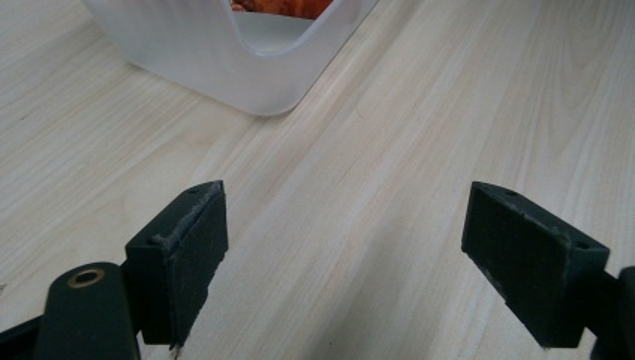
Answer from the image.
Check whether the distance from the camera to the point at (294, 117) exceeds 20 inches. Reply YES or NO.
NO
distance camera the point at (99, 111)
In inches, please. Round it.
8
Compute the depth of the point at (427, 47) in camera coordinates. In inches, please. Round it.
9
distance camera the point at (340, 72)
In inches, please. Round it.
8
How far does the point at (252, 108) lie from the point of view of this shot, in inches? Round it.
7
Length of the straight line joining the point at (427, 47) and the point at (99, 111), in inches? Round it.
9
